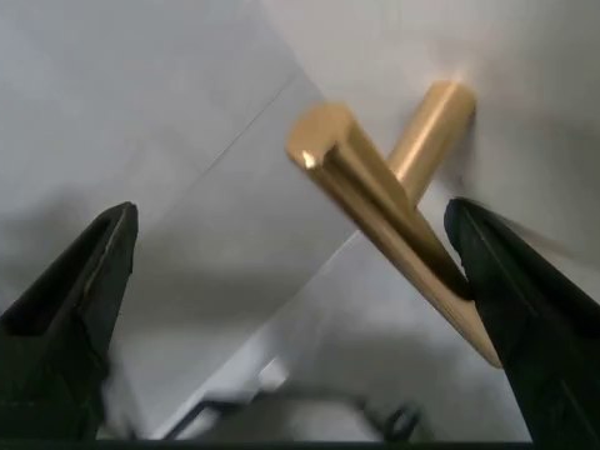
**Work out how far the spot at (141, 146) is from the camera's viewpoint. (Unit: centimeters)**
55.6 cm.

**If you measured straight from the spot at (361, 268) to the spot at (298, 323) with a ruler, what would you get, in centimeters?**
18.3 cm.

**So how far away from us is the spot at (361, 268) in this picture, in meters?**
0.881 m.

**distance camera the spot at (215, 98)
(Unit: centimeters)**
56.2 cm.

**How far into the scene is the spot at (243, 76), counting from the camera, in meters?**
0.560 m.

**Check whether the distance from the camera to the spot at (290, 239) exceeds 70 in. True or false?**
False.

